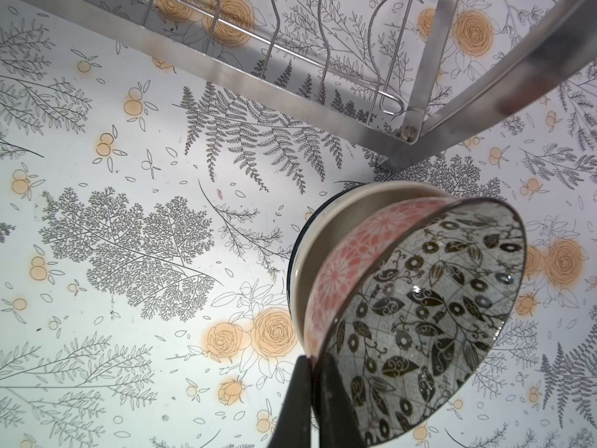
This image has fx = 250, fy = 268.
Need depth of the spot at pixel (408, 374) from the camera. Don't use digits.

one hundred forty-one millimetres

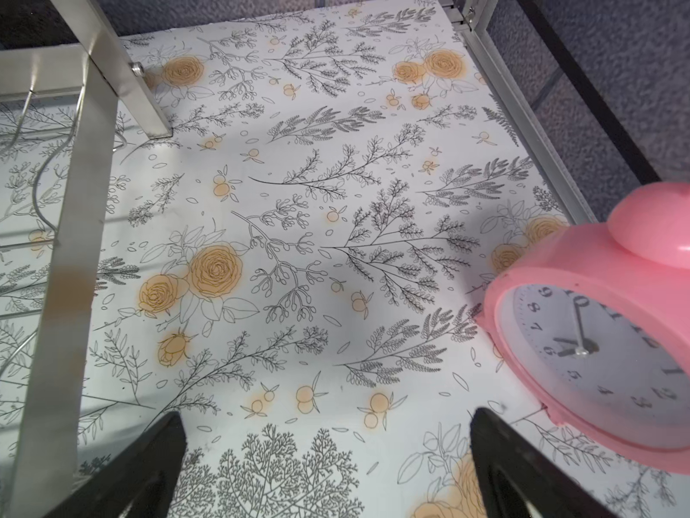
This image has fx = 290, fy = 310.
Need depth of the spot at pixel (497, 150) from the camera. Don't use digits.

two hundred sixty-eight millimetres

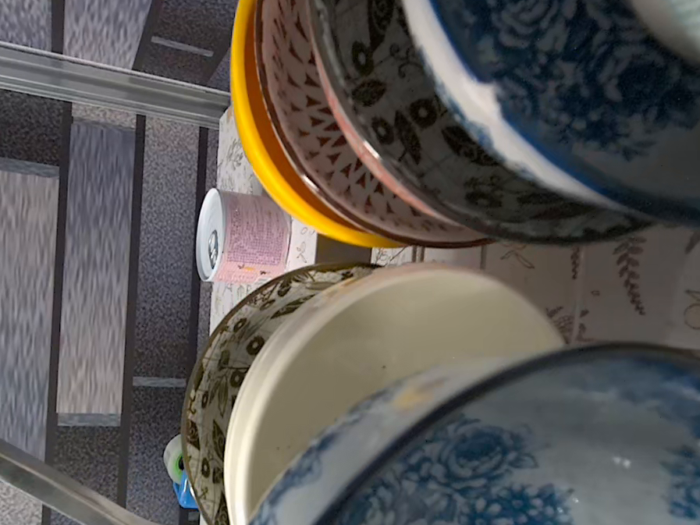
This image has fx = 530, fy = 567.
Need depth of the spot at pixel (87, 52) from the camera. Don't use digits.

five hundred ninety-five millimetres

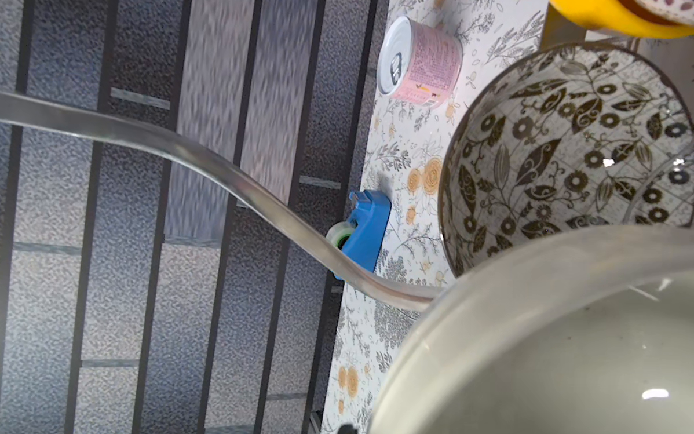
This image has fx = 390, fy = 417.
Need depth of the spot at pixel (658, 174) from the camera. Don't use digits.

one hundred seventy-four millimetres

